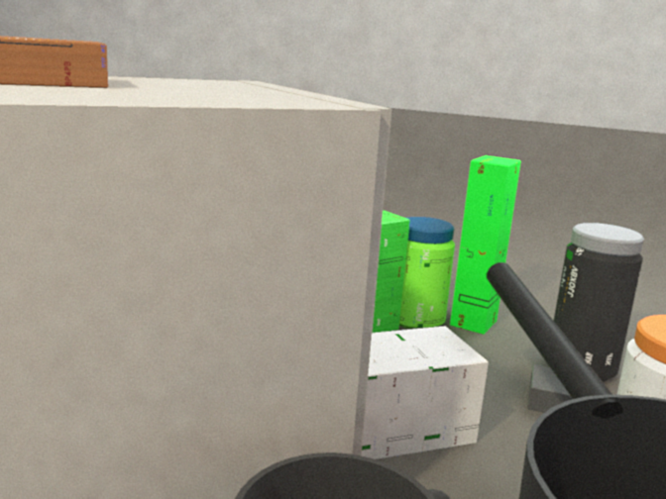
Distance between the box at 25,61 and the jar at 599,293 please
Between the box at 25,61 and the jar at 599,293, the distance is 492 millimeters.
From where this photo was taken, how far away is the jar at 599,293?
The camera depth at the jar at 599,293 is 587 millimeters.
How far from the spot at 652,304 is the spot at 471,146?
Straight-line distance, the spot at 471,146 to the spot at 652,304: 1416 millimeters.
